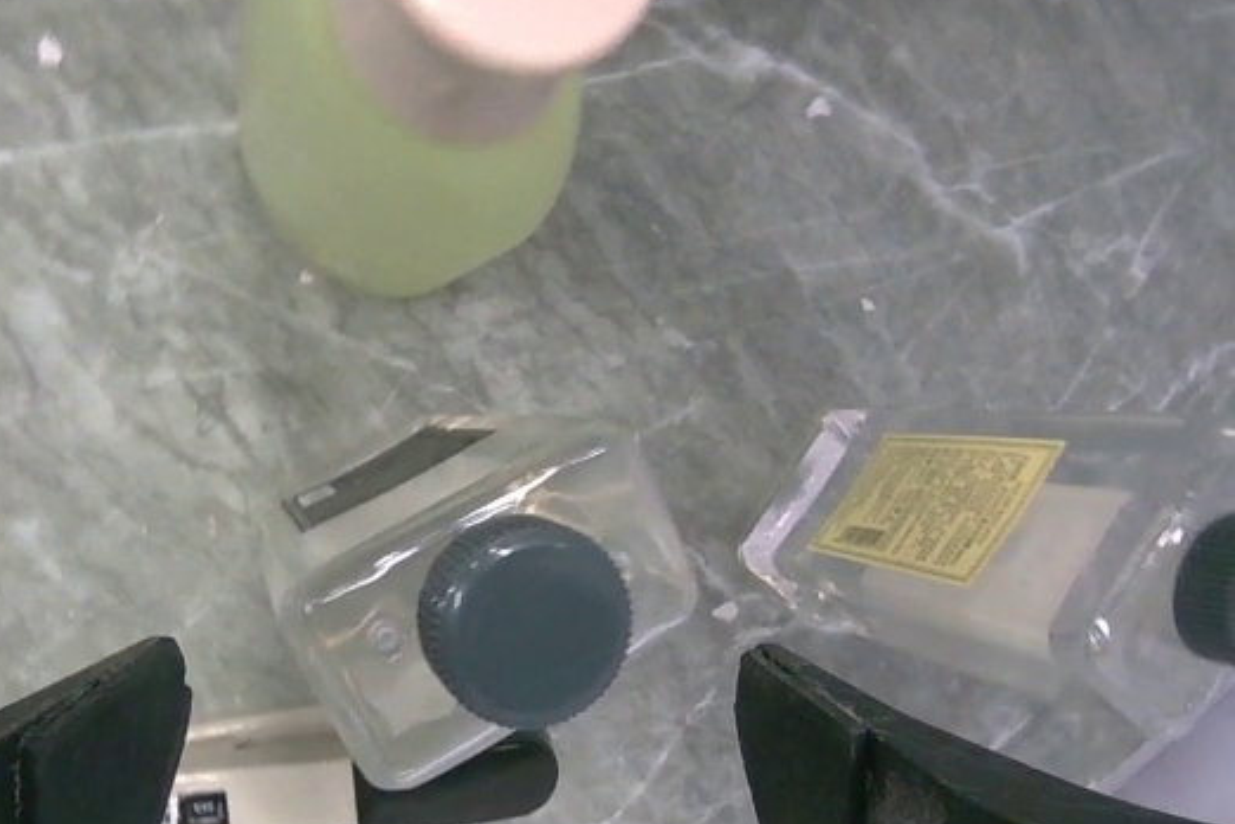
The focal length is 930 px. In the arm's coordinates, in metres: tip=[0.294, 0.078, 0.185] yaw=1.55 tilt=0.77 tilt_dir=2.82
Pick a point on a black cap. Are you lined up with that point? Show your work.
Black cap: at (521, 597)
Going straight down, the gripper lands at: (472, 646)
Error right in the picture ~ 0.008 m
Error up in the picture ~ 0.008 m
Picture right, in the arm's axes = (cos(yaw), sin(yaw)) = (cos(1.55), sin(1.55)) = (0.021, 1.000)
Picture up, in the arm's axes = (-sin(yaw), cos(yaw)) = (-1.000, 0.021)
Move = error right * picture right + error up * picture up = 0.008 * (0.021, 1.000) + 0.008 * (-1.000, 0.021) = (-0.008, 0.008) m
New position = tip + move = (0.294, 0.078) + (-0.008, 0.008) = (0.286, 0.086) m
Length of the move = sqrt((-0.008)**2 + 0.008**2) = 0.011 m
Lined up (within 0.02 m)? 0.011 < 0.02, so yes
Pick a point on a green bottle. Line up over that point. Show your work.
Green bottle: at (412, 112)
Going straight down, the gripper lands at: (472, 646)
Error right in the picture ~ -0.003 m
Error up in the picture ~ 0.091 m
Picture right, in the arm's axes = (cos(yaw), sin(yaw)) = (cos(1.55), sin(1.55)) = (0.021, 1.000)
Picture up, in the arm's axes = (-sin(yaw), cos(yaw)) = (-1.000, 0.021)
Move = error right * picture right + error up * picture up = -0.003 * (0.021, 1.000) + 0.091 * (-1.000, 0.021) = (-0.091, -0.001) m
New position = tip + move = (0.294, 0.078) + (-0.091, -0.001) = (0.203, 0.077) m
Length of the move = sqrt((-0.091)**2 + (-0.001)**2) = 0.091 m
Lined up already (within 0.02 m)? 0.091 >= 0.02, so no
